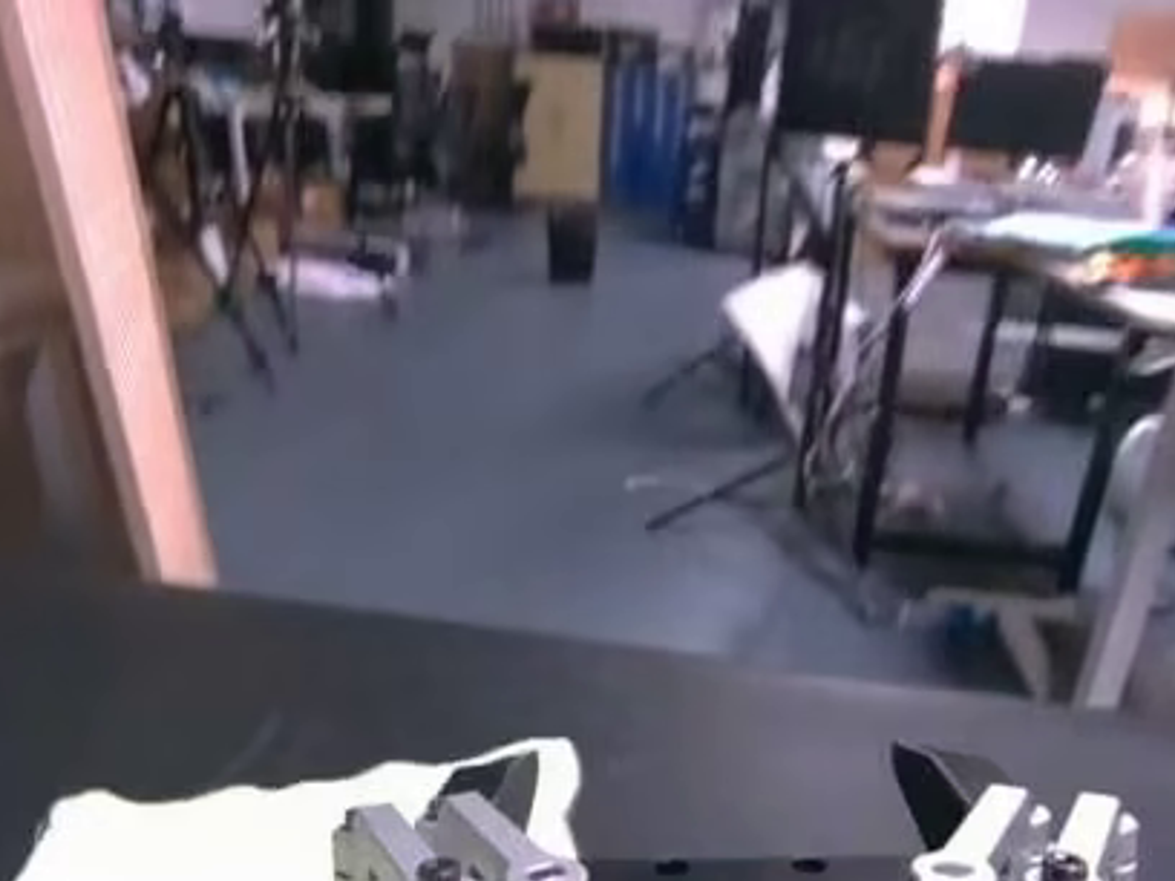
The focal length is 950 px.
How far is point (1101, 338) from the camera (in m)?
3.44
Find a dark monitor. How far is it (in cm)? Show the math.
Pixel: (1023, 110)
Edges: (1025, 157), (1030, 62)
Size in the image = √((1030 - 1025)² + (157 - 62)²) = 95 px
True size ≈ 31.0 cm
Depth = focal length · true size / size in the image = 950 · 31.0 / 95 = 310.0 cm
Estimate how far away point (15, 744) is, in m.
0.33
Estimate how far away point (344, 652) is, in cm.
39.2
